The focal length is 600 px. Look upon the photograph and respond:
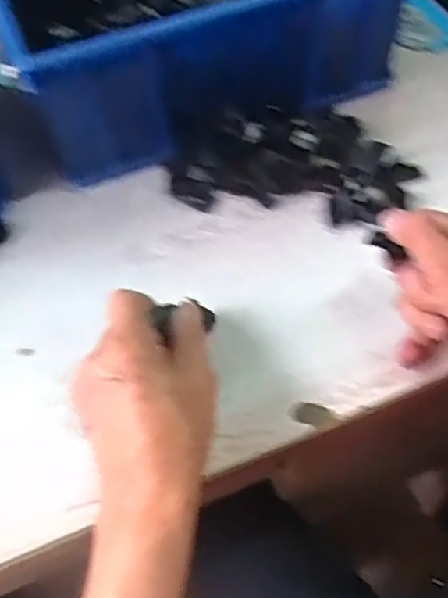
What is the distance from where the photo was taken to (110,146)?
509 mm

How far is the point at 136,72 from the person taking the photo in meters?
0.457

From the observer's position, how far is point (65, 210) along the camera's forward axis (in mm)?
524

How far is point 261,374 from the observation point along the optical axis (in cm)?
41.7

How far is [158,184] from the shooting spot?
518 mm

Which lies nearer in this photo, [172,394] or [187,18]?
[172,394]

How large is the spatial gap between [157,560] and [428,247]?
0.761 ft

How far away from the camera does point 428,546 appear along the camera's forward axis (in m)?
0.963

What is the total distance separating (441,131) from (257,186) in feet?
0.589

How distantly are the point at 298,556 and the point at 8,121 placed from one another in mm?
439

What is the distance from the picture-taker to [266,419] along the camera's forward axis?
40.1 centimetres

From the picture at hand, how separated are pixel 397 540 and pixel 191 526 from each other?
2.539ft

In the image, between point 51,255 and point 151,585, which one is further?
point 51,255

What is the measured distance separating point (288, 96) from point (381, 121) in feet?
0.288

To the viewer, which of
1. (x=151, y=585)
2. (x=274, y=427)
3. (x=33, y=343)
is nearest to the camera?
(x=151, y=585)

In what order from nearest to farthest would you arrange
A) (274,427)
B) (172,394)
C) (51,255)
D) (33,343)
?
(172,394) → (274,427) → (33,343) → (51,255)

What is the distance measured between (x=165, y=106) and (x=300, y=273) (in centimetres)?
17.3

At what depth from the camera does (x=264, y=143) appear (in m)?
0.515

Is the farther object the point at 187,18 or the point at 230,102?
the point at 230,102

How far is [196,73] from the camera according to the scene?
1.539 feet

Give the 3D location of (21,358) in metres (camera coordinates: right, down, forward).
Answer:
(-0.147, 0.043, 0.441)

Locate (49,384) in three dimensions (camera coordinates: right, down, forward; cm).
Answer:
(-12.4, 6.1, 43.0)

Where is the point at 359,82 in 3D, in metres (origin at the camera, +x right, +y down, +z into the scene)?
(0.129, -0.206, 0.572)
